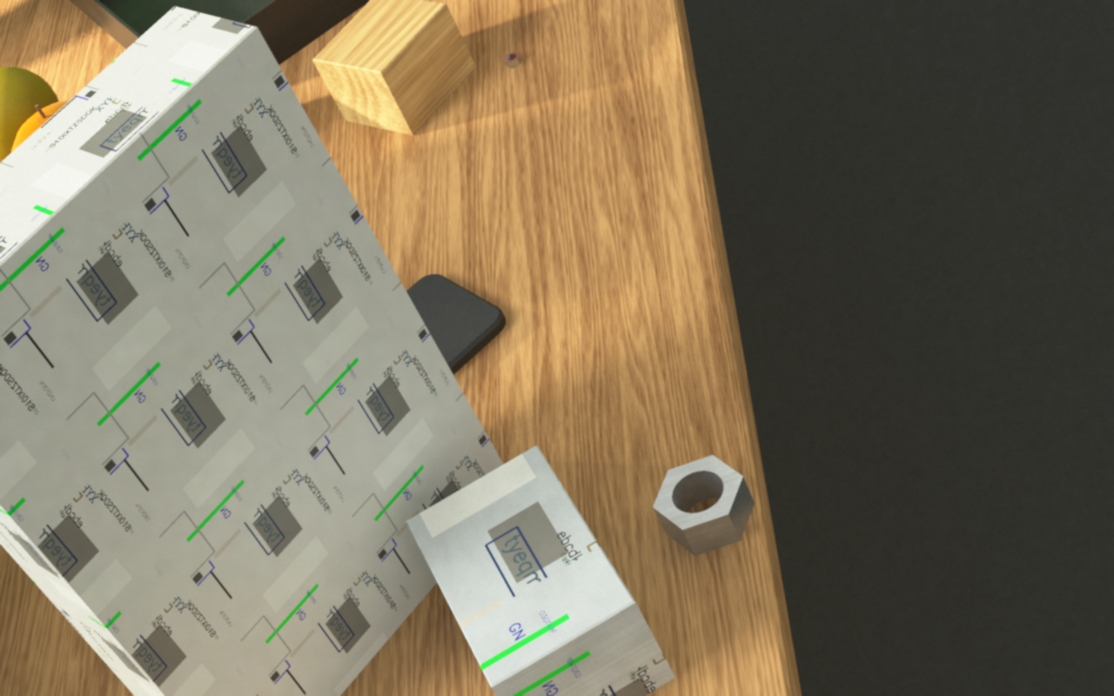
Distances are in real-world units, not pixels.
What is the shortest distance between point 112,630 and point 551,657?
0.597 feet

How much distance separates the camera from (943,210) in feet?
6.380

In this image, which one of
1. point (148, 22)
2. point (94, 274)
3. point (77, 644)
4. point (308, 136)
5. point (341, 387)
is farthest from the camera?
point (148, 22)

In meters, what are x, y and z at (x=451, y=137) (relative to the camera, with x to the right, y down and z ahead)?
(-0.066, -0.131, 1.168)

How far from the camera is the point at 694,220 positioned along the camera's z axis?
1.034 metres

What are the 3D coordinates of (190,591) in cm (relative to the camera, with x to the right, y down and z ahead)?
(-15.6, 10.4, 79.8)

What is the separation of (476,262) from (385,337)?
23.9 centimetres

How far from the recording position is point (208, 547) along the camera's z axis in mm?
799

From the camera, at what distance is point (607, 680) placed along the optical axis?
808 mm

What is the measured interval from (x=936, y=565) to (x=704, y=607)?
0.840 m

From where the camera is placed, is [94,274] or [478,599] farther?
[478,599]

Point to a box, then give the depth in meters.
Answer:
[537, 588], 0.810 meters

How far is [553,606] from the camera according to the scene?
80.0 centimetres

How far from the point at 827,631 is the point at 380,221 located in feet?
2.250

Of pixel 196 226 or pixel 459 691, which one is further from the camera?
pixel 459 691

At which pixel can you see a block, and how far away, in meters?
(395, 63), 1.157 meters

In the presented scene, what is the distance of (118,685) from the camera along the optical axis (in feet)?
3.085

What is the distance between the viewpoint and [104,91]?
74.9 cm

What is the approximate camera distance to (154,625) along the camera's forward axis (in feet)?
2.589
